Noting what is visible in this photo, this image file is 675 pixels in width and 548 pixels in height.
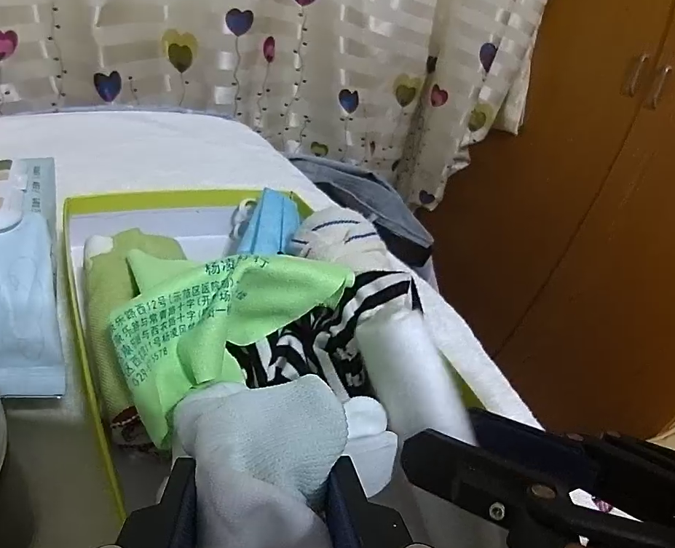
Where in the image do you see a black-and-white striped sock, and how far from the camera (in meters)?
(314, 333), 0.174 meters

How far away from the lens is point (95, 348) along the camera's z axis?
14.4 centimetres

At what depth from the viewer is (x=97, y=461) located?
0.453ft

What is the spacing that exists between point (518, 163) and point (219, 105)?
0.624 meters

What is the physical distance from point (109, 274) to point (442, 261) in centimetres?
99.5

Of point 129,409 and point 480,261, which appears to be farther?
point 480,261

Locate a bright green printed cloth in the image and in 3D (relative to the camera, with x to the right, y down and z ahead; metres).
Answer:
[212,319], at (-0.040, 0.014, 0.140)

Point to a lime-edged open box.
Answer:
(74, 268)

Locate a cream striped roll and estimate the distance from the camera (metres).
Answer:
(344,239), 0.212 metres

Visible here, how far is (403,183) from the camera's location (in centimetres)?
102.8

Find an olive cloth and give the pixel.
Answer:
(111, 297)

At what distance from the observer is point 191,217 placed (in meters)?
0.256

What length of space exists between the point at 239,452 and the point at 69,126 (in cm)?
42.5

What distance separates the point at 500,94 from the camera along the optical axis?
2.869ft

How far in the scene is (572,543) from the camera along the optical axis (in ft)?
0.254

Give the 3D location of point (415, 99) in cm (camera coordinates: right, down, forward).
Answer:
(17.7, -38.0, 91.4)

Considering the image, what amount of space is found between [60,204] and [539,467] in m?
0.315

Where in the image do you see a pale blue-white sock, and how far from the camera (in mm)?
(263, 450), 101 mm

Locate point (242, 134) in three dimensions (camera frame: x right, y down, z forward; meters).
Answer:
(-0.101, -0.160, 0.486)

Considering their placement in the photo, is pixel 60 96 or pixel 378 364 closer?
pixel 378 364

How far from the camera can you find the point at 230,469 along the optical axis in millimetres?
94

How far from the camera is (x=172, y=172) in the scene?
35.2cm

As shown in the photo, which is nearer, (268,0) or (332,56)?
(268,0)
